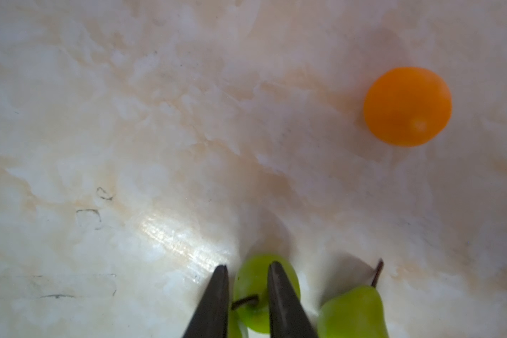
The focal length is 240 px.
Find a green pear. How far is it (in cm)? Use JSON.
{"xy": [353, 330], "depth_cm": 10.6}
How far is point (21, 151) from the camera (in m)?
0.124
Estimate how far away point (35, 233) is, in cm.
12.7
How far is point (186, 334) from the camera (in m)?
0.062
